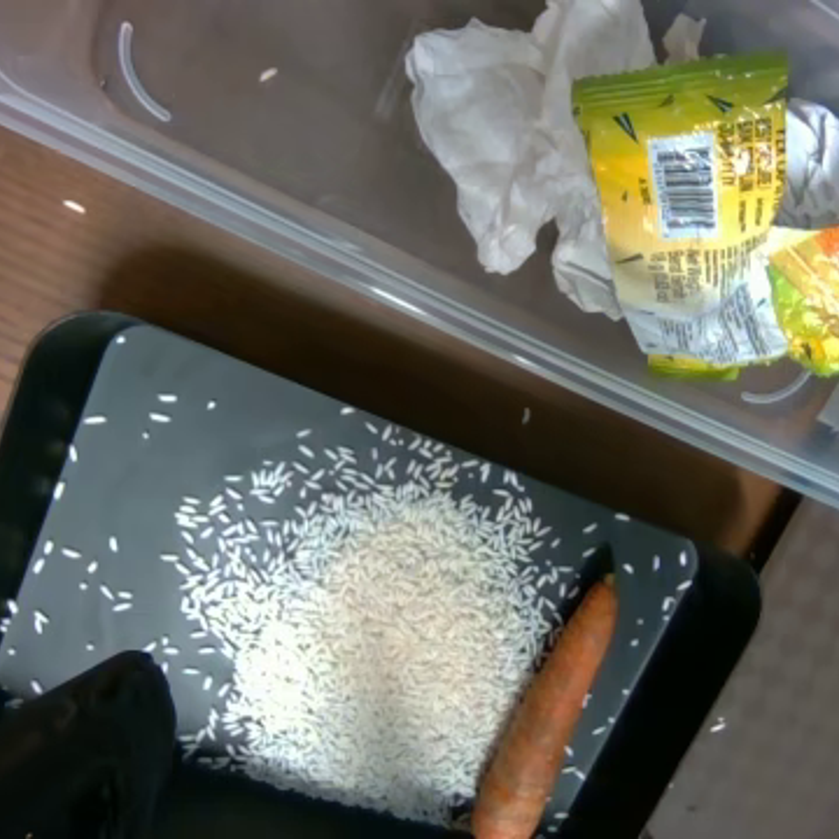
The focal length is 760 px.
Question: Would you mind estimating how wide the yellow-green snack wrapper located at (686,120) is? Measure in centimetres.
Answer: Somewhere near 5.0 cm.

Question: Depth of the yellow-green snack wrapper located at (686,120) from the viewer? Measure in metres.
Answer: It's 0.203 m away.

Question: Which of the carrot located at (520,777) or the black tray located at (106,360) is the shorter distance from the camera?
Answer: The black tray is in front.

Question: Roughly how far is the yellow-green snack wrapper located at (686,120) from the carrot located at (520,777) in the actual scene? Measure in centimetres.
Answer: Straight line: 25.7 cm.

